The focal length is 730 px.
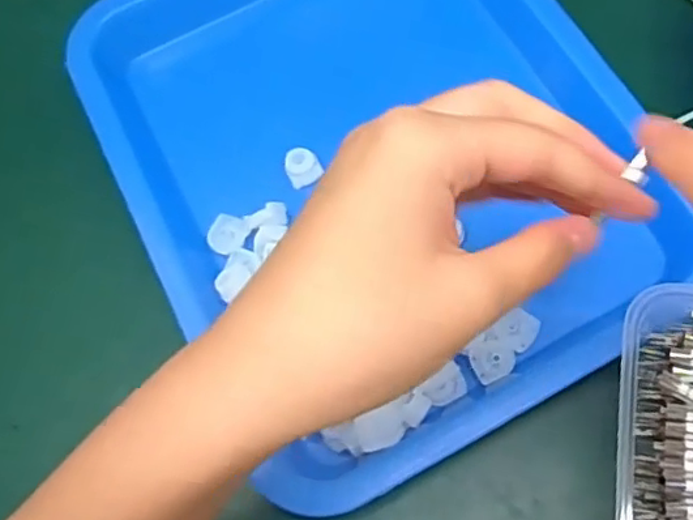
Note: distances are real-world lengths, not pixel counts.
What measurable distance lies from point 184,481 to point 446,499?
150 millimetres

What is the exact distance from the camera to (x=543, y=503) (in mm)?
291

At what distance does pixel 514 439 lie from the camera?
299 mm

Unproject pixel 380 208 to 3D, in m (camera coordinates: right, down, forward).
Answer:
(0.010, -0.013, 0.185)

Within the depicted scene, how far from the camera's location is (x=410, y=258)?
18.7cm

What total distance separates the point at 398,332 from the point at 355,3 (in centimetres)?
26.7

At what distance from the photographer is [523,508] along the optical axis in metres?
0.293

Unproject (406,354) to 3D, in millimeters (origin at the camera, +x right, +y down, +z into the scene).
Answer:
(17, 25, 188)

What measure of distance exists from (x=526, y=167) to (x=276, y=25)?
248 mm

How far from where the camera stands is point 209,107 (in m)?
0.397

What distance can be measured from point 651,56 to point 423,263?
9.62 inches

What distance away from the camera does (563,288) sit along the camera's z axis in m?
0.310

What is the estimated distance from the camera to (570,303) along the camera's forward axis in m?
0.305

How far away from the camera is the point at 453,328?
0.192 metres

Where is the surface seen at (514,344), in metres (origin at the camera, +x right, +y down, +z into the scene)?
(0.074, 0.036, 0.307)

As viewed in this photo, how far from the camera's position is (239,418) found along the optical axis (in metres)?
0.182
